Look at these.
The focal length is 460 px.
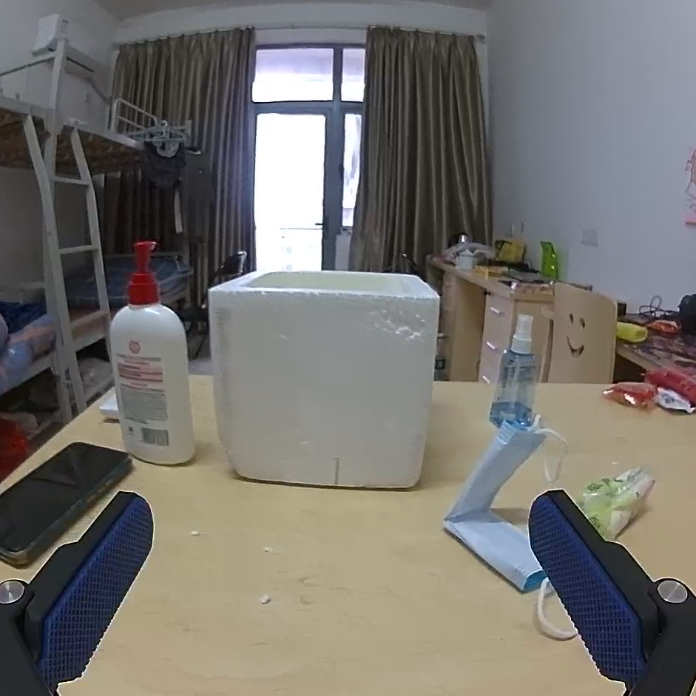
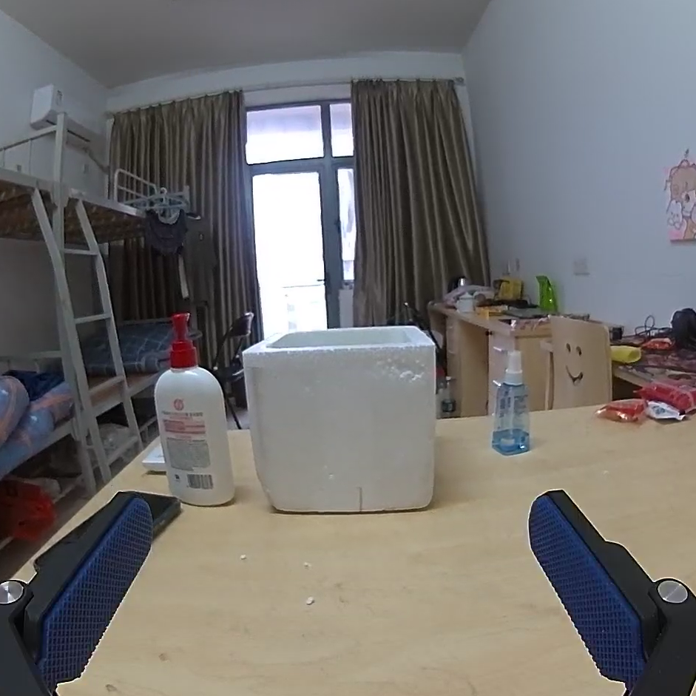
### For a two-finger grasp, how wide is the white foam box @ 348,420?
6.8in

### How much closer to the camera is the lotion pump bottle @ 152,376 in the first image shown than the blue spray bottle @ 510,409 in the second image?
6.6in

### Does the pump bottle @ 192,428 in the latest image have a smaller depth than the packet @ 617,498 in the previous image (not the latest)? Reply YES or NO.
NO

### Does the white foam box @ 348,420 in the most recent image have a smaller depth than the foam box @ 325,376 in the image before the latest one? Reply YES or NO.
NO

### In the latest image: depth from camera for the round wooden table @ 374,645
9.5in

